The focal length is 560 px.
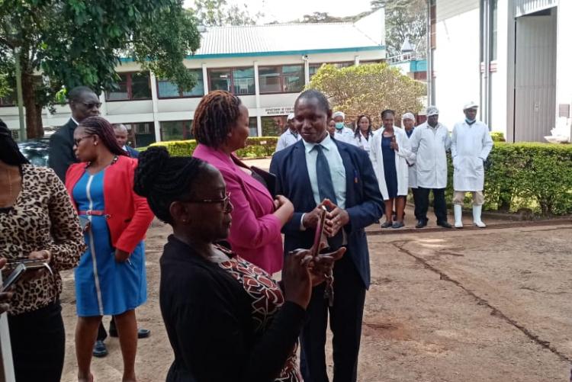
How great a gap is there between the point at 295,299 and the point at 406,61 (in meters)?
39.2

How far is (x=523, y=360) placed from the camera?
4215 millimetres

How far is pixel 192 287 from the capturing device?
1.64 meters

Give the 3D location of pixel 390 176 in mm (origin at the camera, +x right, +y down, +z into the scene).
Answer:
(1817, -251, 9664)

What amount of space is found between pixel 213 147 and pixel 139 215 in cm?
131

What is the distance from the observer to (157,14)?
1083cm

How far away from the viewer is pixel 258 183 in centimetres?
282

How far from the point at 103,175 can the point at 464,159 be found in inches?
275

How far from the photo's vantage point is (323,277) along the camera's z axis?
77.6 inches

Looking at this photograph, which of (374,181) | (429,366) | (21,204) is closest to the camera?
(21,204)

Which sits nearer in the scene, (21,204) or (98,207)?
(21,204)

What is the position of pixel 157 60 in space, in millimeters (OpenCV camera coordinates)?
(-3741, -3796, 16234)

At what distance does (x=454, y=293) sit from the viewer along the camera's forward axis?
5.80 m

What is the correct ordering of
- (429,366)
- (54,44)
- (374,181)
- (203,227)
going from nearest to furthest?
1. (203,227)
2. (374,181)
3. (429,366)
4. (54,44)

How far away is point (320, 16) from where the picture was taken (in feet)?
228

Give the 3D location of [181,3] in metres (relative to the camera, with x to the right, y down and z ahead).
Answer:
(-2.53, -4.53, 13.47)

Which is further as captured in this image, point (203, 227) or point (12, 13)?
point (12, 13)

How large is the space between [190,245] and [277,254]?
111 centimetres

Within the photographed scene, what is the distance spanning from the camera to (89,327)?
3777 mm

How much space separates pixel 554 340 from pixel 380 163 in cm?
550

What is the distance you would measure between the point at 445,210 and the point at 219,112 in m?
7.45

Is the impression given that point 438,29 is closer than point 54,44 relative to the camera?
No

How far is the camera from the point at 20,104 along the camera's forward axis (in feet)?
51.1
